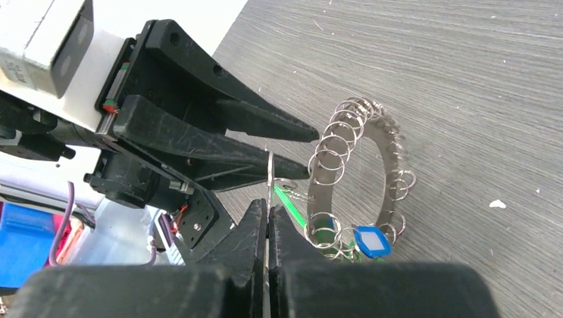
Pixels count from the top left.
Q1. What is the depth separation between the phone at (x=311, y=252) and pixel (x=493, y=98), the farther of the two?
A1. I don't see any phone in this image.

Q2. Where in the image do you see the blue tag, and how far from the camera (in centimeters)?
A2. (x=371, y=241), 21.2 centimeters

